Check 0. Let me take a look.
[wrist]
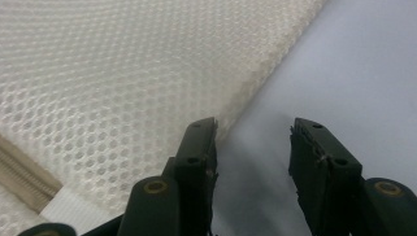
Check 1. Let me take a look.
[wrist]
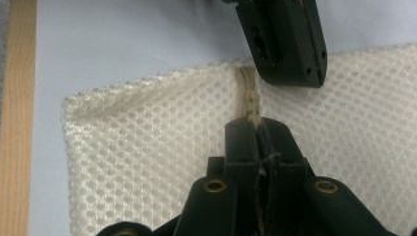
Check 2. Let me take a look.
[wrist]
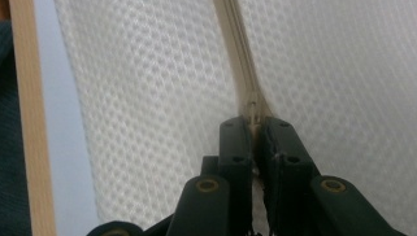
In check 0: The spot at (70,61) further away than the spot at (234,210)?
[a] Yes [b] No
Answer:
[a]
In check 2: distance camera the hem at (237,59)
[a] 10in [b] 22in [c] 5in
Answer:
[c]
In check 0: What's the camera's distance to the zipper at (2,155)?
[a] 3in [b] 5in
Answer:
[b]
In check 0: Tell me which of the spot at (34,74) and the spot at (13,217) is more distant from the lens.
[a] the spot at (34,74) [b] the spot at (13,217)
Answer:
[a]
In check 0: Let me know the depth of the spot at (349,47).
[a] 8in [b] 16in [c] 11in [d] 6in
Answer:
[d]
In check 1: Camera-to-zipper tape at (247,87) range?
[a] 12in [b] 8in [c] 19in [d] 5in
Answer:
[d]
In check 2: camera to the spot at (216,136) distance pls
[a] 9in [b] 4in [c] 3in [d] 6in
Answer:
[b]
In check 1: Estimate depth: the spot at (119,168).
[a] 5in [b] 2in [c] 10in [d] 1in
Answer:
[a]
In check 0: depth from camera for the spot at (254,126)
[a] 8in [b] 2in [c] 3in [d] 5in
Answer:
[d]
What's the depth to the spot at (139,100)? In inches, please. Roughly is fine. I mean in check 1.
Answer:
5in
